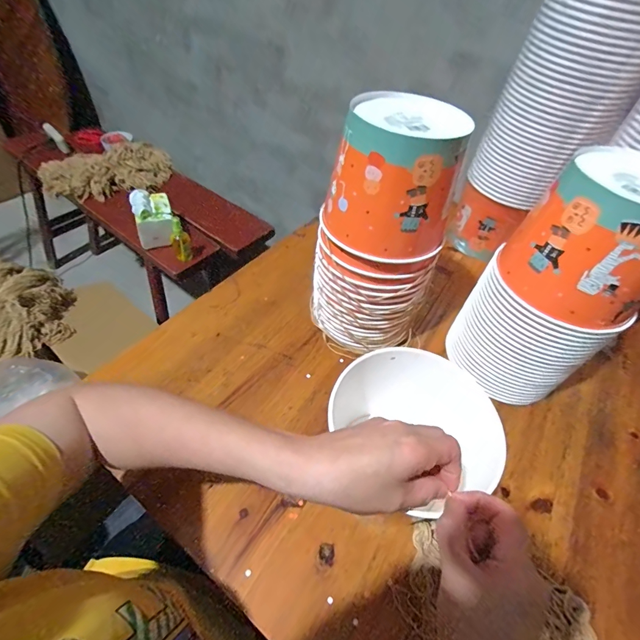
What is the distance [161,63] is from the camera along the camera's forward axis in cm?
118.4

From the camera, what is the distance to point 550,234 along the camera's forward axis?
0.362m

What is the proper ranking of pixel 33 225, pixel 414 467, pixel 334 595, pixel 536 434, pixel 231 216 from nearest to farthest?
1. pixel 414 467
2. pixel 334 595
3. pixel 536 434
4. pixel 231 216
5. pixel 33 225

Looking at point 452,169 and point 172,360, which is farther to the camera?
point 172,360

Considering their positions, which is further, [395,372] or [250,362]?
[250,362]

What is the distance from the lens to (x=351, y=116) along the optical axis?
36.7 cm

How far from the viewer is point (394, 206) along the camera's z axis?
373 millimetres

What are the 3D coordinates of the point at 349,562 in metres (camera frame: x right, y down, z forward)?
(0.031, 0.256, 0.369)

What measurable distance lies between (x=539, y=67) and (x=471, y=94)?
258 millimetres

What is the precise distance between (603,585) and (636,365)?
0.357 m

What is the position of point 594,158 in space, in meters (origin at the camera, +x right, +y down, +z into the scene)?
(0.285, -0.167, 0.363)

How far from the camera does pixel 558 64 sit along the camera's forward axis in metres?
0.488

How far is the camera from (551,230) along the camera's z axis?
36.0cm

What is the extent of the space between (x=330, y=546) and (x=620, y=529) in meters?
0.345

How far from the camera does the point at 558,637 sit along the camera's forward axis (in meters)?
0.315

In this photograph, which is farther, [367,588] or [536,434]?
[536,434]

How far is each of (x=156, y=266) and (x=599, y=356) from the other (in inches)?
40.47

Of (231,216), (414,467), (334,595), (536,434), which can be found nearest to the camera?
(414,467)

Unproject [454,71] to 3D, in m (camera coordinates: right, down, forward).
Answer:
(0.287, -0.533, 0.749)

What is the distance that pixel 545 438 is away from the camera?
0.477m

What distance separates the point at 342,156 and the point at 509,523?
14.62 inches

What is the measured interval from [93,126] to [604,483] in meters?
1.815

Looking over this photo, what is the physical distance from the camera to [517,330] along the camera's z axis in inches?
17.29
